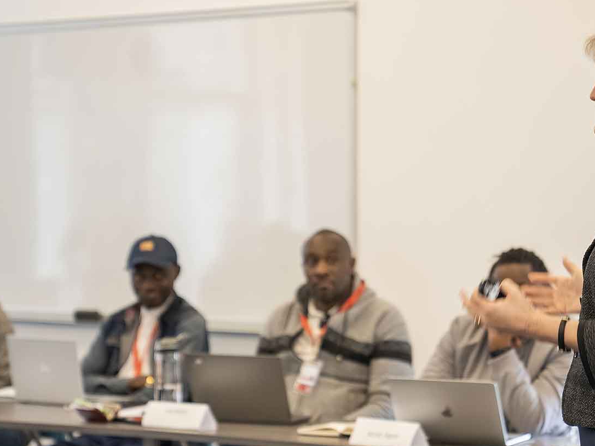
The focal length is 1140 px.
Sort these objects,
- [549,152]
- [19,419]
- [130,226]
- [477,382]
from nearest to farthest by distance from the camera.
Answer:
[477,382], [19,419], [549,152], [130,226]

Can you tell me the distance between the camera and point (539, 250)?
4246 mm

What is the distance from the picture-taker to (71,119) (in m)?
5.22

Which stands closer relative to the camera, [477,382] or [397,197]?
[477,382]

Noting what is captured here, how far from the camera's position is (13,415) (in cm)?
366

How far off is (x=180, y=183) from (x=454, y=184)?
1.25 m

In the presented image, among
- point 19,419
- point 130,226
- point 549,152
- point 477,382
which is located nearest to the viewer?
point 477,382

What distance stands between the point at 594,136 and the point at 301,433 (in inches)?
66.9

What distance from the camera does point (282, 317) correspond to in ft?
13.5

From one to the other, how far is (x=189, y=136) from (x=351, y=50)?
84 cm

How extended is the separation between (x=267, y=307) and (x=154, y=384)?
1.03 metres

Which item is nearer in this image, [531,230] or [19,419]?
[19,419]

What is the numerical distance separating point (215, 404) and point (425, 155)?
58.8 inches

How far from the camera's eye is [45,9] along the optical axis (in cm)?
534

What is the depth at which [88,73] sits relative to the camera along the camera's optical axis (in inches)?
204

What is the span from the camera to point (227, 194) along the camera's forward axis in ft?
16.0

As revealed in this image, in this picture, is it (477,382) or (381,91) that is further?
(381,91)

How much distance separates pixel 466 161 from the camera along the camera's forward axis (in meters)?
4.41

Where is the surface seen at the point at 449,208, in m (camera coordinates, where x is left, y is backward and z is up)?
(-0.59, -4.44, 0.06)

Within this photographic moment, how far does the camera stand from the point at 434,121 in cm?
447

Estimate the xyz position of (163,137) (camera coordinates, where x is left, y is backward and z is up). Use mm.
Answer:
(588, -5035, 378)

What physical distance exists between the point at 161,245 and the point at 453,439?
166 cm

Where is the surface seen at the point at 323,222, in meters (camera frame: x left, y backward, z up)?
(-0.11, -4.68, 0.00)
